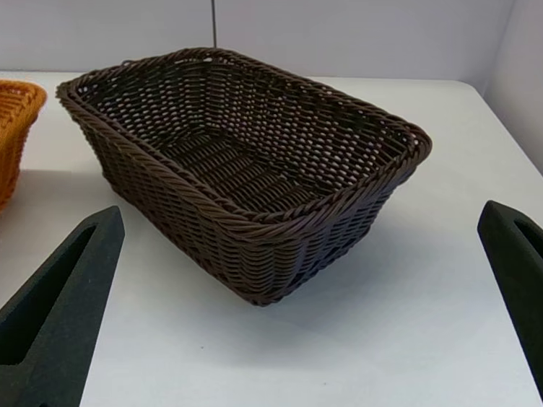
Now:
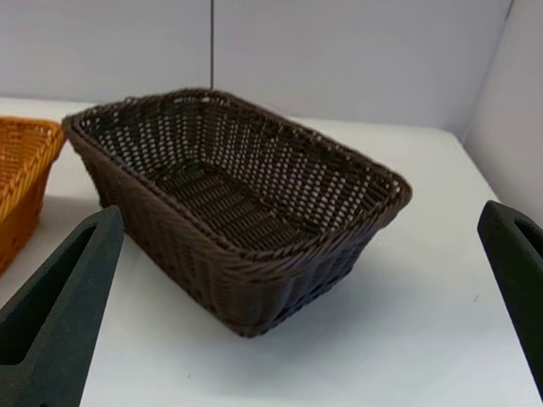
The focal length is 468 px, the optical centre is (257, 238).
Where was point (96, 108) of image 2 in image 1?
[92, 74]
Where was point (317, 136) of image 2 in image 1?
[327, 90]
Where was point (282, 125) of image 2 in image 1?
[289, 82]
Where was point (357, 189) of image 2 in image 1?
[372, 145]
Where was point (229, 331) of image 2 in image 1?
[241, 300]
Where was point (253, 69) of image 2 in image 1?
[258, 27]
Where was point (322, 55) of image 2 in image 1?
[330, 8]
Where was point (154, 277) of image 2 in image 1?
[161, 247]
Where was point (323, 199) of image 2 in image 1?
[335, 158]
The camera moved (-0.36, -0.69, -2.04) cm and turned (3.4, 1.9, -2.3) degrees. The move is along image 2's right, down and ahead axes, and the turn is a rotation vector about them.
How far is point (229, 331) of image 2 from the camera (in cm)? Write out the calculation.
In image 1: (241, 300)
Lens distortion: small
Corrected for the turn = (241, 300) rotated by (-3.4, -1.9, 2.3) degrees = (222, 328)
Shift in x = 222 − 229 = -7 px, too small to triangulate
Estimated depth ≈ 36.8 cm
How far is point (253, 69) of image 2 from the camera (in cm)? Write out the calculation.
In image 1: (258, 27)
Lens distortion: small
Corrected for the turn = (258, 27) rotated by (-3.4, -1.9, 2.3) degrees = (250, 59)
Shift in y = 59 − 69 = -10 px
Pixels from centre = 59 − 238 = -179 px
Depth = (focal length × move down − pixels from centre × move ahead) ÷ shift = (468 × (-0.69) − (-179) × (-2.04)) ÷ (-10) = (-322.92 − 365.16) ÷ (-10) = -688.08 ÷ (-10) = 68.8 cm
